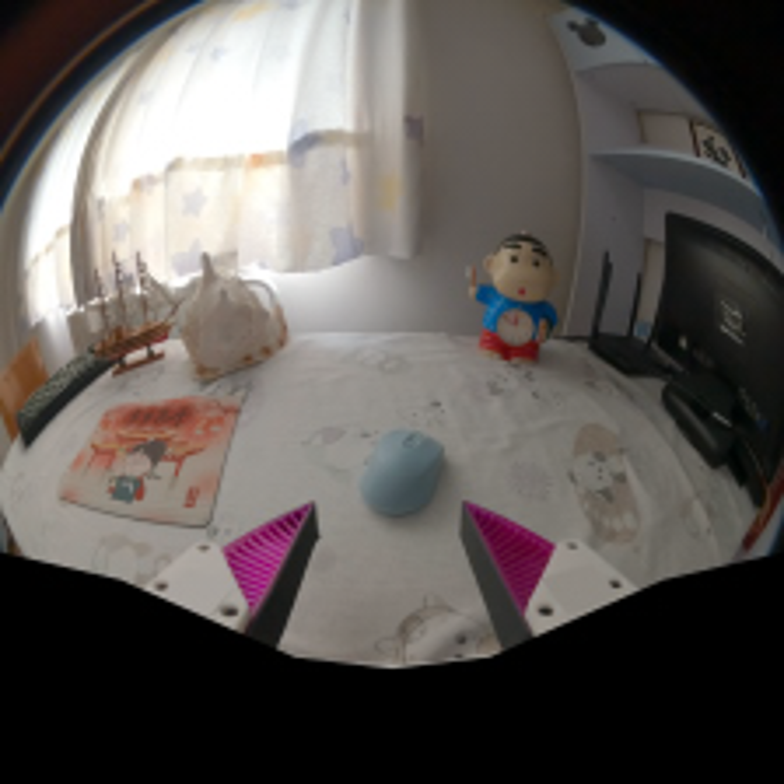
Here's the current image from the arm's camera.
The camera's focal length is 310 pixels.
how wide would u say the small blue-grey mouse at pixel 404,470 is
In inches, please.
2.4 inches

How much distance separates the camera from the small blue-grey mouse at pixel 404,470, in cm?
24.8 centimeters

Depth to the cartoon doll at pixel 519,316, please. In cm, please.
45.8 centimeters

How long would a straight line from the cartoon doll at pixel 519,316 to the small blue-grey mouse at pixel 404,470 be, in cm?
34.3 centimeters

